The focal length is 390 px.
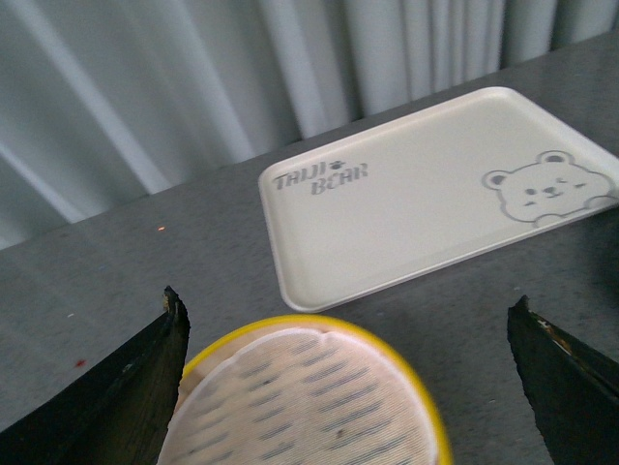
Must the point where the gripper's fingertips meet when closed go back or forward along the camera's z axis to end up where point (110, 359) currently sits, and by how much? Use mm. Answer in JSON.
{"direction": "back", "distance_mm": 26}

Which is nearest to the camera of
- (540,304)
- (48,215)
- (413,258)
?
(540,304)

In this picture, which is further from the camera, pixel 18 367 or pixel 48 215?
pixel 48 215

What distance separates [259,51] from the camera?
0.538 m

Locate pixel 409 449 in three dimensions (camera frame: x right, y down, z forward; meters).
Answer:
(0.067, 0.140, 0.255)

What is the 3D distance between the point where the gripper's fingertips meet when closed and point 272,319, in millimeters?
218

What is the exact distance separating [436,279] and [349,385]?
14.2 centimetres

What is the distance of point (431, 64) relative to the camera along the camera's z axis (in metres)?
0.568

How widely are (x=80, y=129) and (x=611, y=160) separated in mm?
675

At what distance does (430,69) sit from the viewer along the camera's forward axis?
0.569 m

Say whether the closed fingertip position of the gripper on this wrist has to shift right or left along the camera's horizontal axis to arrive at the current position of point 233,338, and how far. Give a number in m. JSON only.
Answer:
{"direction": "left", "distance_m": 0.069}

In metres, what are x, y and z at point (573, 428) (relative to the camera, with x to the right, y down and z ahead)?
(0.054, 0.039, 0.078)

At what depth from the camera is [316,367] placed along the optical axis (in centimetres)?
31.2

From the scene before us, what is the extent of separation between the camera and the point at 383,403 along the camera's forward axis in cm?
27.9

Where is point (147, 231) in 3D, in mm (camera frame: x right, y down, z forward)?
(-237, -10, 565)

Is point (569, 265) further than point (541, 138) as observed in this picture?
No

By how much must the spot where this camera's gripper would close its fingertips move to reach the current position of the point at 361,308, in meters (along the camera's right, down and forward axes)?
(0.042, 0.047, 0.273)

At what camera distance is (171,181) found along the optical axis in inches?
24.74

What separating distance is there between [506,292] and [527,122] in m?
0.287

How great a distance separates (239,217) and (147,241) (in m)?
0.139

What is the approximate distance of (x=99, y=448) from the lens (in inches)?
2.55

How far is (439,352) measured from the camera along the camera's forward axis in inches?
12.85

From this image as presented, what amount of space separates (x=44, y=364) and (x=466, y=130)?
1.980 feet

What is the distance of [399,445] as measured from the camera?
0.259 meters

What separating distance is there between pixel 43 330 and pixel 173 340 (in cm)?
48.7

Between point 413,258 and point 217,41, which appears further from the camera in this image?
point 217,41

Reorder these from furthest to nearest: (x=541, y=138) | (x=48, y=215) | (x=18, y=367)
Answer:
1. (x=48, y=215)
2. (x=541, y=138)
3. (x=18, y=367)
